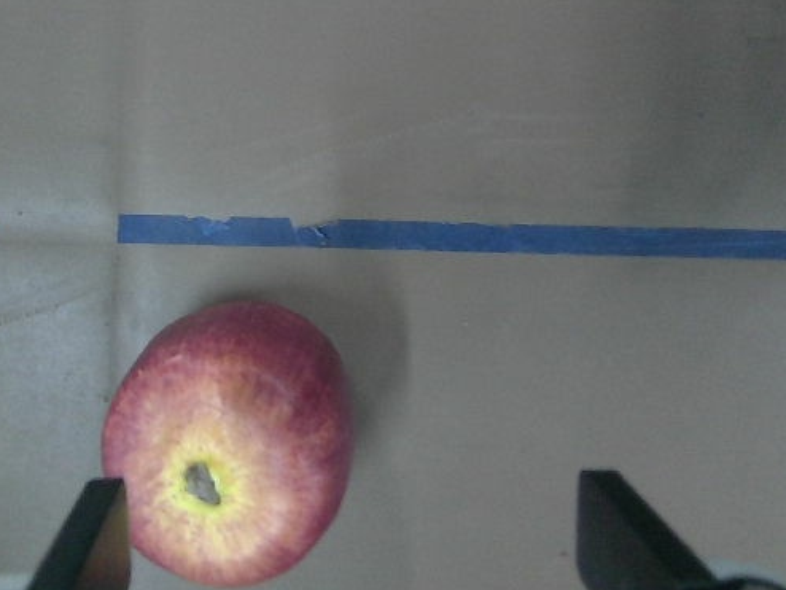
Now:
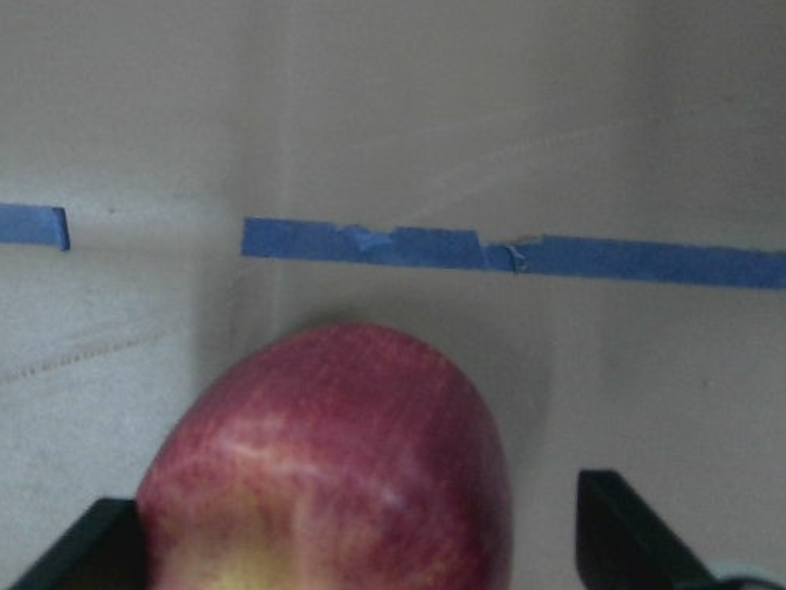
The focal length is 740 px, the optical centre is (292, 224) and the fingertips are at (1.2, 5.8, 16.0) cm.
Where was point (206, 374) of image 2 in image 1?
[95, 331]
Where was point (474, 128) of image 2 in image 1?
[285, 141]
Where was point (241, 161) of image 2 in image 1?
[114, 172]
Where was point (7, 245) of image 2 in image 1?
out of view
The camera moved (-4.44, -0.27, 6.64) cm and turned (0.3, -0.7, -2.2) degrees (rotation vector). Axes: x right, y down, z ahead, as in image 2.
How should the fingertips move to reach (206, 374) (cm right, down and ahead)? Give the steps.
Match in image 1: (95, 331)
Lens distortion: small
With the camera's turn undone = (95, 331) rotated by (-0.3, 0.7, 2.2) degrees = (100, 327)
Disparity in x = 100 - 206 = -106 px
Pixels from centre = 100 - 292 = -192 px
Depth = (focal length * move right - pixels from centre * move ahead) / disparity = (740 * (-4.44) - (-192) * 6.64) / (-106) = (-3285.6 - (-1274.88)) / (-106) = -2010.72 / (-106) = 19.0 cm
Right of the camera = (x - centre x) * depth / focal length = (206 - 292) * 19.0 / 740 = -2.2 cm
Down from the camera = (y - centre y) * depth / focal length = (374 - 224) * 19.0 / 740 = 3.9 cm
From the fingertips = (right, down, depth) - fingertips = (-2.2, 3.9, 19.0) - (1.2, 5.8, 16.0) = (-3.4, -1.9, 3.0) cm
Between the fingers? no
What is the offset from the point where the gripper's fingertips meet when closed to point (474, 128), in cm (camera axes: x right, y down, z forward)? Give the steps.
Match in image 1: (285, 141)
Lens distortion: small
With the camera's turn undone = (285, 141) rotated by (-0.3, 0.7, 2.2) degrees = (297, 145)
Disparity in x = 297 - 474 = -177 px
Pixels from centre = 297 - 292 = 5 px
Depth = (focal length * move right - pixels from centre * move ahead) / disparity = (740 * (-4.44) - 5 * 6.64) / (-177) = (-3285.6 - 33.2) / (-177) = -3318.8 / (-177) = 18.8 cm
Right of the camera = (x - centre x) * depth / focal length = (474 - 292) * 18.8 / 740 = 4.6 cm
Down from the camera = (y - centre y) * depth / focal length = (128 - 224) * 18.8 / 740 = -2.4 cm
From the fingertips = (right, down, depth) - fingertips = (4.6, -2.4, 18.8) - (1.2, 5.8, 16.0) = (3.4, -8.2, 2.8) cm
Between the fingers? no
